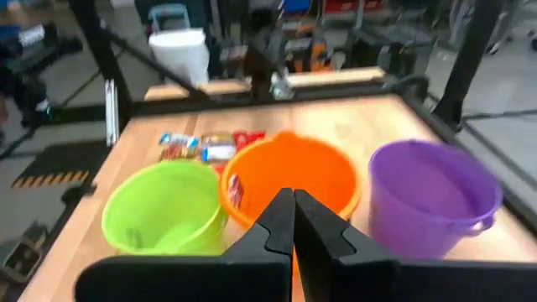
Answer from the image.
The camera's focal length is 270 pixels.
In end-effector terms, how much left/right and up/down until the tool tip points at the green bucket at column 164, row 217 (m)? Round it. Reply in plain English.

0.17 meters to the left and 0.18 meters down in the gripper's own frame.

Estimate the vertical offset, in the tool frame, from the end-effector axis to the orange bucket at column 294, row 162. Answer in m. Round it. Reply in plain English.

In gripper coordinates, the vertical correction needed to align with the orange bucket at column 294, row 162 is 0.10 meters down.

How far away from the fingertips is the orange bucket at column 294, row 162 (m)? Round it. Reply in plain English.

Looks like 0.29 meters.

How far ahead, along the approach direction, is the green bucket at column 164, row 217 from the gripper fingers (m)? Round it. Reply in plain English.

Around 0.26 meters forward.

